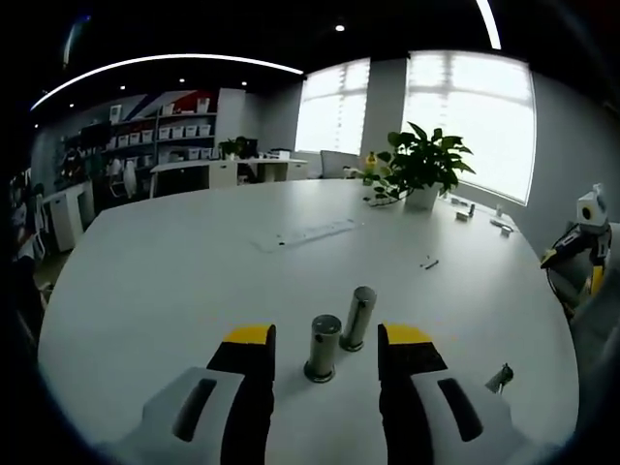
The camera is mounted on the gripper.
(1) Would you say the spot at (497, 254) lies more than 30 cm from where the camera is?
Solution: Yep
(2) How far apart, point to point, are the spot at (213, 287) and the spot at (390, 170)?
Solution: 74 cm
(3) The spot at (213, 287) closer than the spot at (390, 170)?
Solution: Yep
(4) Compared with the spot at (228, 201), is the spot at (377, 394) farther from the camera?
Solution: Nope
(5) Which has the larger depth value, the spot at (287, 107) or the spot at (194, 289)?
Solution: The spot at (287, 107)
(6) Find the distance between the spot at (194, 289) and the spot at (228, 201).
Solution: 44 cm
